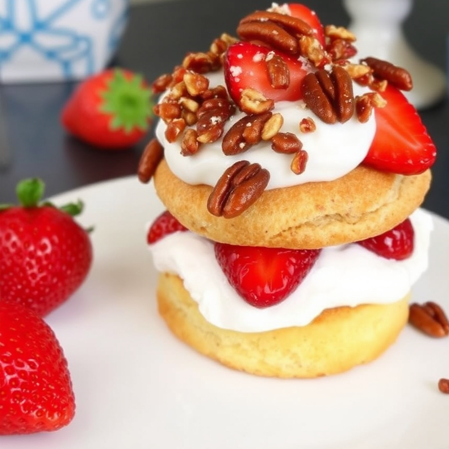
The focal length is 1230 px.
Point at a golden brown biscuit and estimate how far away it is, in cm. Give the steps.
Location: (302, 209)
Endpoints: (173, 214), (420, 204)
Apparent size = √((420 - 173)² + (214 - 204)²) = 247 px
Actual size ≈ 6.7 cm
Distance from the camera = focal length · actual size / apparent size = 1230 · 6.7 / 247 = 33.4 cm
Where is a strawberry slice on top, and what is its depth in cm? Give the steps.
Location: (263, 271)
Endpoints: (219, 266), (306, 273)
Apparent size = √((306 - 219)² + (273 - 266)²) = 87 px
Actual size ≈ 2.4 cm
Distance from the camera = focal length · actual size / apparent size = 1230 · 2.4 / 87 = 33.9 cm
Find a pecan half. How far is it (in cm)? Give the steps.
Location: (268, 35)
Endpoints: (239, 25), (298, 46)
Apparent size = √((298 - 239)² + (46 - 25)²) = 63 px
Actual size ≈ 1.8 cm
Distance from the camera = focal length · actual size / apparent size = 1230 · 1.8 / 63 = 35.1 cm
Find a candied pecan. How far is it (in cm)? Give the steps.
Location: (280, 21)
Endpoints: (244, 16), (312, 29)
Apparent size = √((312 - 244)² + (29 - 16)²) = 69 px
Actual size ≈ 2.0 cm
Distance from the camera = focal length · actual size / apparent size = 1230 · 2.0 / 69 = 35.7 cm
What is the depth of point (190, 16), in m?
0.683
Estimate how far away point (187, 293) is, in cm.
36.1
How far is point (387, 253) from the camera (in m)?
0.360
